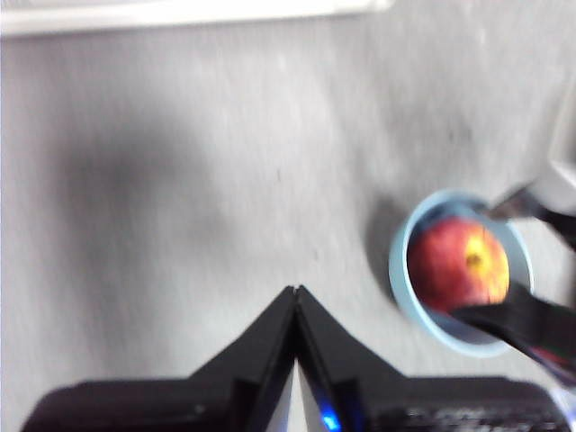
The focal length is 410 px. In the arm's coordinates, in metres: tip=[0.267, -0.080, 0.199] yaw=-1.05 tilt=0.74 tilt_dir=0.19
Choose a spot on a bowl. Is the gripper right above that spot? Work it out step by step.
Bowl: pixel (402, 271)
Where the gripper would land: (220, 340)
Gap right in the image ~ 0.123 m
Gap up in the image ~ 0.047 m
Image right, in the arm's axes = (cos(yaw), sin(yaw)) = (cos(-1.05), sin(-1.05)) = (0.498, -0.867)
Image up, in the arm's axes = (-sin(yaw), cos(yaw)) = (0.867, 0.498)
Move = gap right * image right + gap up * image up = 0.123 * (0.498, -0.867) + 0.047 * (0.867, 0.498) = (0.102, -0.083) m
New position = tip + move = (0.267, -0.080) + (0.102, -0.083) = (0.369, -0.163) m
Distance to move = sqrt(0.102**2 + (-0.083)**2) = 0.132 m
Lined up (within 0.02 m)? 0.132 >= 0.02, so no
